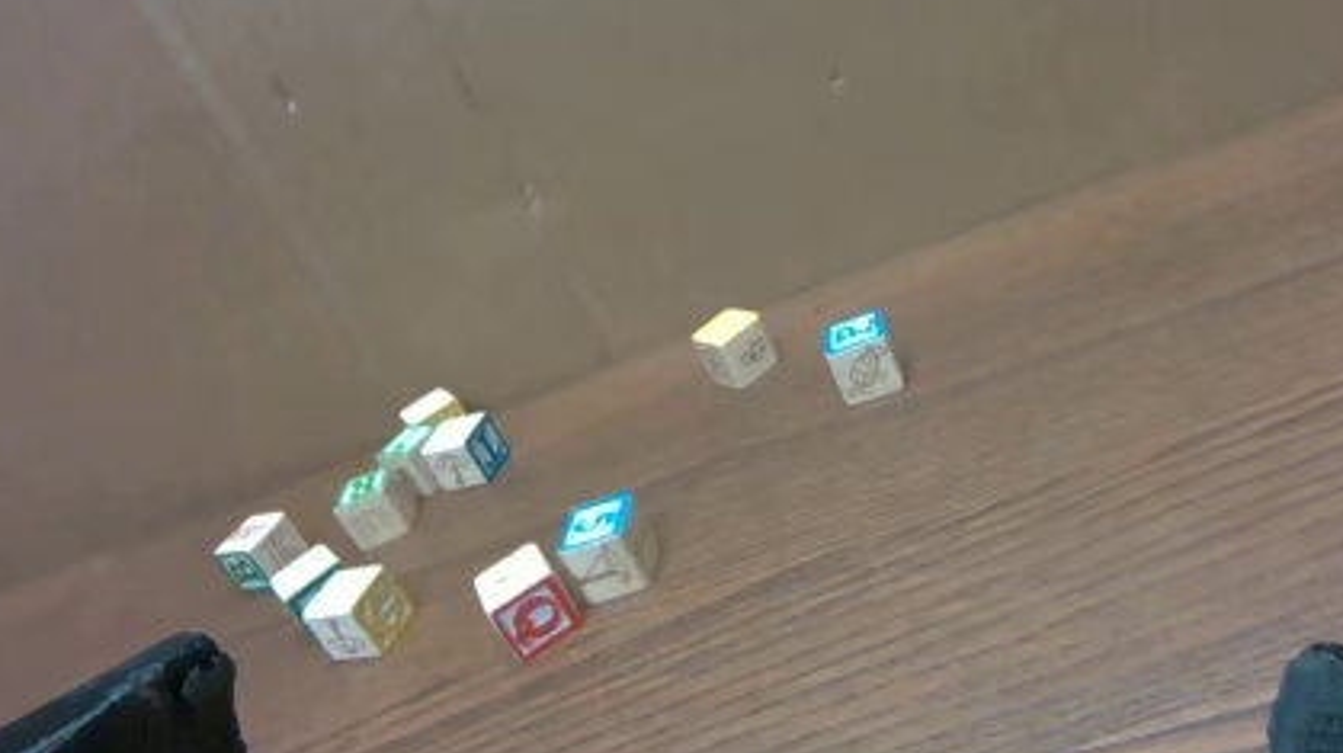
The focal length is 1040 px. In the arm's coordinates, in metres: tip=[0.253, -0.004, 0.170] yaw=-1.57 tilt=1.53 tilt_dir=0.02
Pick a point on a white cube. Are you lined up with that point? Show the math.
White cube: at (867, 370)
Where the gripper would land if lowered vertically: below the image
Error right in the image ≈ -0.031 m
Error up in the image ≈ 0.354 m
Image right, in the arm's axes = (cos(yaw), sin(yaw)) = (cos(-1.57), sin(-1.57)) = (0.001, -1.000)
Image up, in the arm's axes = (-sin(yaw), cos(yaw)) = (1.000, 0.001)
Move = error right * image right + error up * image up = -0.031 * (0.001, -1.000) + 0.354 * (1.000, 0.001) = (0.354, 0.031) m
Goal = tip + move = (0.253, -0.004) + (0.354, 0.031) = (0.607, 0.027) m
Distance to move = sqrt(0.354^2 + 0.031^2) = 0.355 m
Lined up (within 0.02 m)? 0.355 >= 0.02, so no
